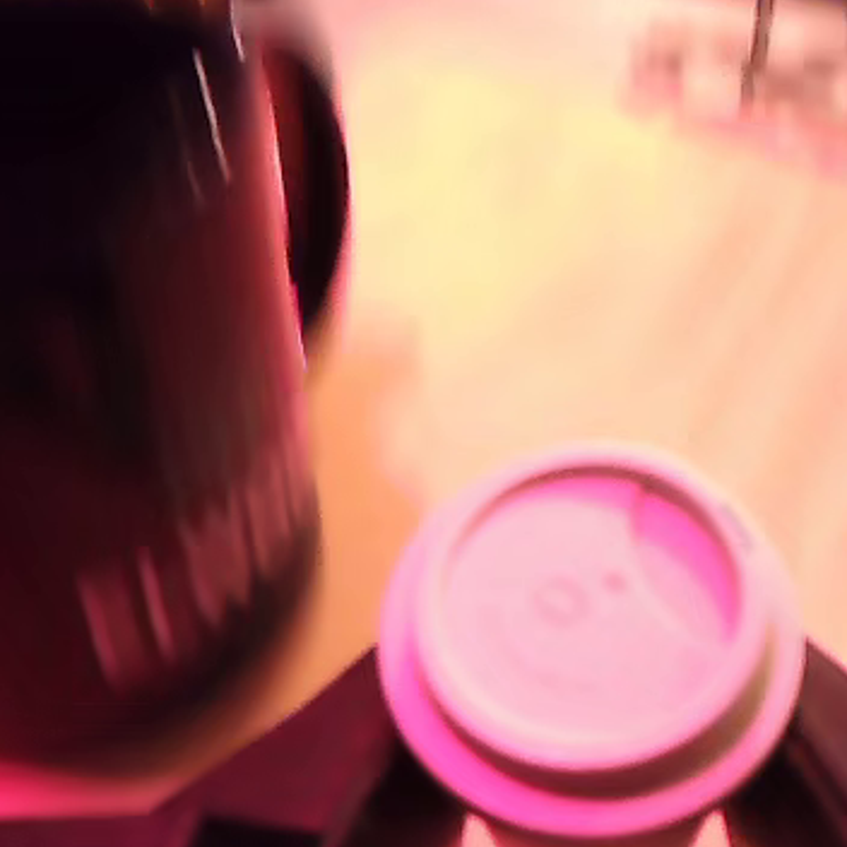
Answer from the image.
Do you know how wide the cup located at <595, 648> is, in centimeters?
about 3.2 cm
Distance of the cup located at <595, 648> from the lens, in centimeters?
about 8.6 cm
